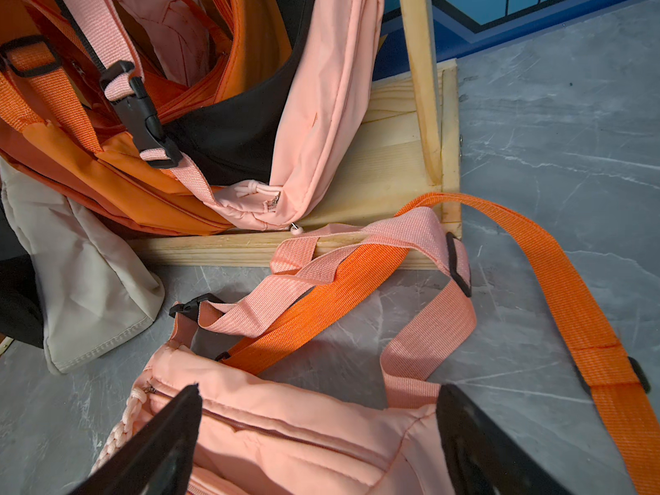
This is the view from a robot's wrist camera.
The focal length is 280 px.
**Question:** In this wrist-cam shot, is the orange strap at pixel x=598, y=353 on the left or the right side of the fingers?
**Answer:** right

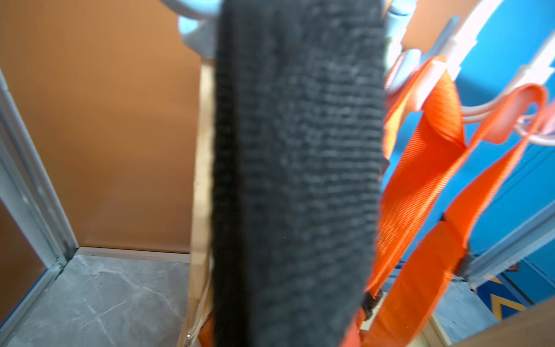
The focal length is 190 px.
**Question:** In this wrist-cam shot, is the wide orange woven strap at pixel x=421, y=284 on the left or the right side of the fingers?
**Answer:** right

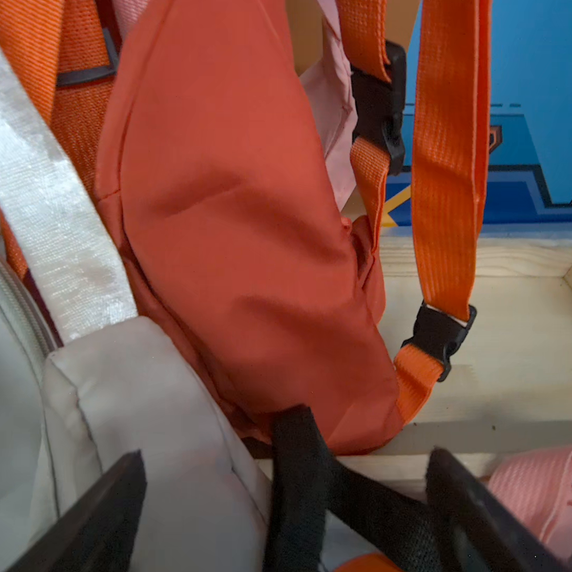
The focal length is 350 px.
**Question:** In this wrist-cam shot, is the orange strap at pixel x=38, y=3 on the left or the right side of the fingers?
**Answer:** left

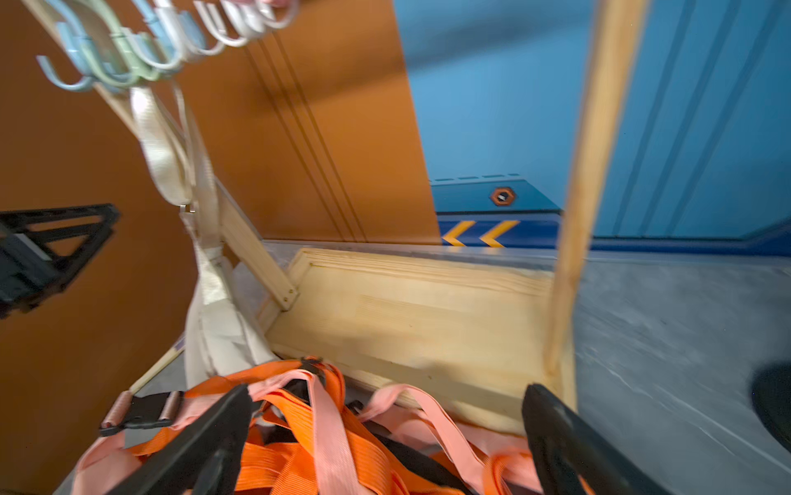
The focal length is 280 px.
**Question:** In this wrist-cam shot, is the cream bag strap on the left or the right side of the fingers?
**Answer:** left

